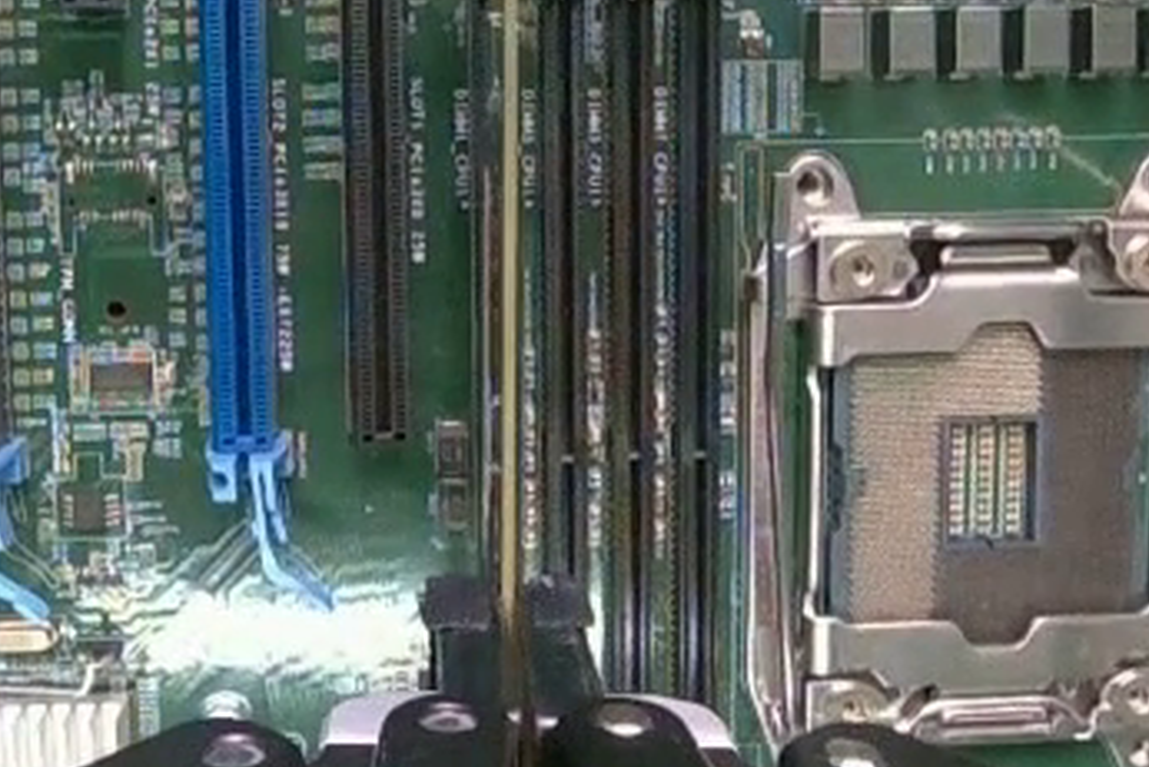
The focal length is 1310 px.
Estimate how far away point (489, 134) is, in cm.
19.8
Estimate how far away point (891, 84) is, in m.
0.201
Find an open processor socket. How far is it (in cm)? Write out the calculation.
Position in the image: (984, 476)
Opposite edges: (986, 220), (986, 742)
Apparent size = 742 - 220 = 522 px
True size ≈ 8.3 cm
Distance = focal length × true size / apparent size = 1310 × 8.3 / 522 = 20.8 cm
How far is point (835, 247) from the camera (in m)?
0.199
